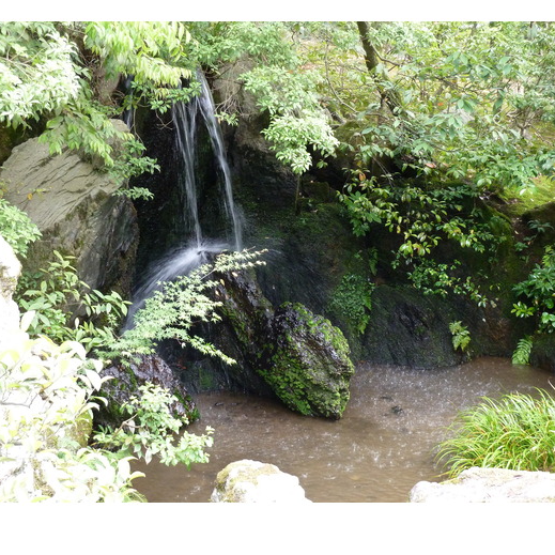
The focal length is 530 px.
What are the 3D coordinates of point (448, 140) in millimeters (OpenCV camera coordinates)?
(2040, -1632, 6174)

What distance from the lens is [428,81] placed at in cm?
605

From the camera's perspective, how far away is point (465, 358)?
6.52 meters

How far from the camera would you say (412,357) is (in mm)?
6592

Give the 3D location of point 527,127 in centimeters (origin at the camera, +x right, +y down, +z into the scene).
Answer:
(341, -204, 702)

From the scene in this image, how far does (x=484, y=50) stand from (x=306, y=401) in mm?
3868

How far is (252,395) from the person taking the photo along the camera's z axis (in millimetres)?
5928

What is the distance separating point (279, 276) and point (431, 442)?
8.68 ft

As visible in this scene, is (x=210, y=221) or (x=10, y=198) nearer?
(x=10, y=198)

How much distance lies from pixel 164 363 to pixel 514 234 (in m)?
4.65

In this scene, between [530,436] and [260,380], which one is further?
[260,380]

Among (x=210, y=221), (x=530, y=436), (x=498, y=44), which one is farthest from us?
(x=210, y=221)

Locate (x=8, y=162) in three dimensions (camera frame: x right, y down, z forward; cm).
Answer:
(-230, -99, 450)

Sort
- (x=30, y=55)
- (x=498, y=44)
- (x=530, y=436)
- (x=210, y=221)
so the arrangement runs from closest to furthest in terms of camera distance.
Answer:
(x=30, y=55) → (x=530, y=436) → (x=498, y=44) → (x=210, y=221)

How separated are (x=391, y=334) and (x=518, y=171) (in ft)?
8.26

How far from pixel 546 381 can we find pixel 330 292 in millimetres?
2669

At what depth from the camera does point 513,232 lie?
6722 millimetres

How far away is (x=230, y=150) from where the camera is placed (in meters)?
6.70

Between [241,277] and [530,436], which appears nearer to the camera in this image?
[530,436]

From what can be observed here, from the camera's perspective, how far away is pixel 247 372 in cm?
596

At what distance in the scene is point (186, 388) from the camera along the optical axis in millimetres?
5989

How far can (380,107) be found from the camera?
6.21m

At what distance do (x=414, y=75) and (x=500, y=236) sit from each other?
2.34 m
